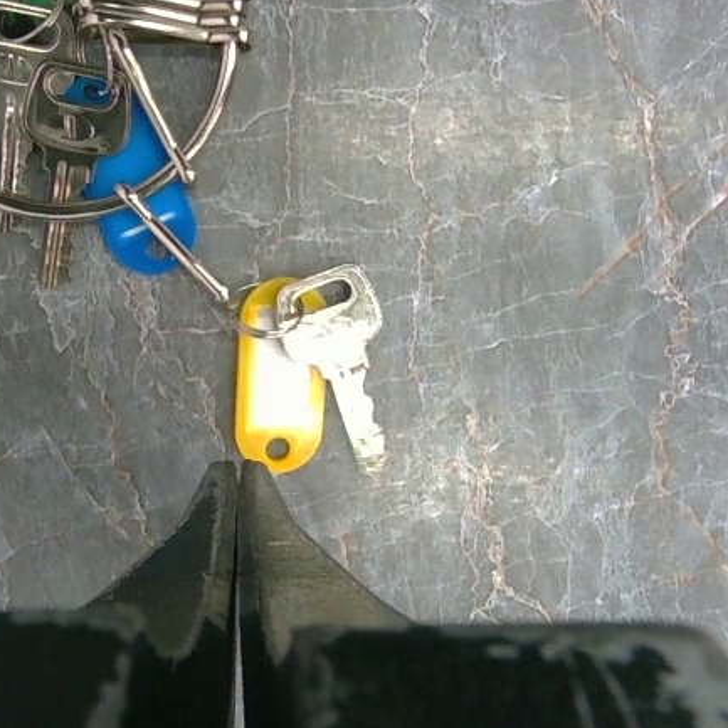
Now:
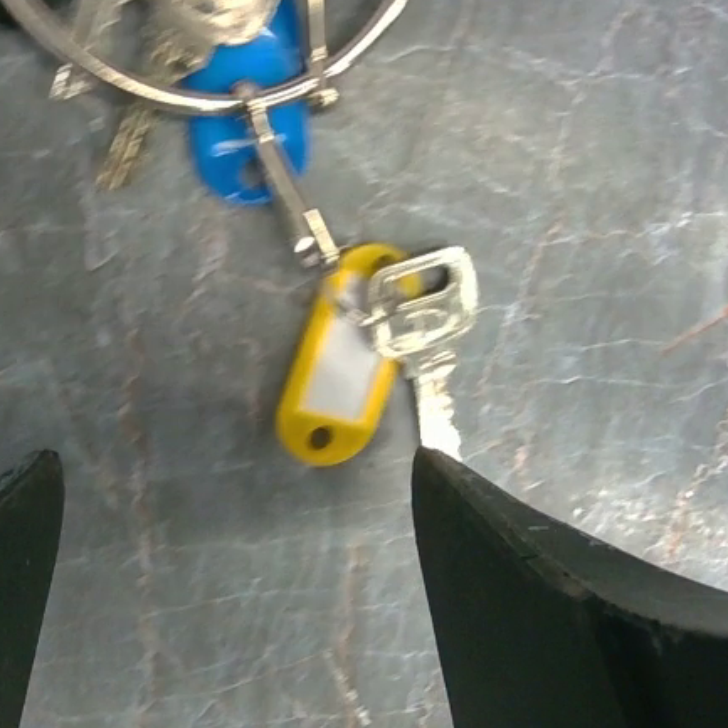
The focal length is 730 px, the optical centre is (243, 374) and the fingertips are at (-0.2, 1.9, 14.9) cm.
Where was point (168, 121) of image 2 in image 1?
[83, 227]
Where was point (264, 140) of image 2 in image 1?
[150, 222]
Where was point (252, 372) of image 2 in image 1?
[205, 404]
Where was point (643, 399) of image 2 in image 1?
[575, 344]
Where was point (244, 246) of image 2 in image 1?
[170, 304]
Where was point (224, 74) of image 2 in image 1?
[109, 181]
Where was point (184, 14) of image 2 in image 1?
[66, 147]
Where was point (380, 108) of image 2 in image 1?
[246, 168]
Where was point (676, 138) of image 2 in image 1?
[517, 113]
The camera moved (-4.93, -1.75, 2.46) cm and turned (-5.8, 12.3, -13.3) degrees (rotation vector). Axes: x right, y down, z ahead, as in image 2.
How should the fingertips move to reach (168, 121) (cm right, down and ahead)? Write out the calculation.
In image 1: (83, 227)
Lens distortion: small
With the camera's turn undone = (83, 227) rotated by (5.8, -12.3, 13.3) degrees = (-46, 79)
Shift in x = -46 - 168 = -214 px
Pixels from centre = -46 - 243 = -289 px
Depth = (focal length * move right - pixels from centre * move ahead) / shift = (730 * (-4.93) - (-289) * 2.46) / (-214) = (-3598.9 - (-710.94)) / (-214) = -2887.96 / (-214) = 13.5 cm
Right of the camera = (x - centre x) * depth / focal length = (168 - 243) * 13.5 / 730 = -1.4 cm
Down from the camera = (y - centre y) * depth / focal length = (121 - 374) * 13.5 / 730 = -4.7 cm
From the fingertips = (right, down, depth) - fingertips = (-1.4, -4.7, 13.5) - (-0.2, 1.9, 14.9) = (-1.2, -6.6, -1.4) cm
Between the fingers? no
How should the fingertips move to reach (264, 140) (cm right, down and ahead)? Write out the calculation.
In image 1: (150, 222)
Lens distortion: small
With the camera's turn undone = (150, 222) rotated by (5.8, -12.3, 13.3) degrees = (30, 96)
Shift in x = 30 - 264 = -234 px
Pixels from centre = 30 - 243 = -213 px
Depth = (focal length * move right - pixels from centre * move ahead) / shift = (730 * (-4.93) - (-213) * 2.46) / (-234) = (-3598.9 - (-523.98)) / (-234) = -3074.92 / (-234) = 13.1 cm
Right of the camera = (x - centre x) * depth / focal length = (264 - 243) * 13.1 / 730 = 0.4 cm
Down from the camera = (y - centre y) * depth / focal length = (140 - 374) * 13.1 / 730 = -4.2 cm
From the fingertips = (right, down, depth) - fingertips = (0.4, -4.2, 13.1) - (-0.2, 1.9, 14.9) = (0.6, -6.1, -1.8) cm
Between the fingers? no
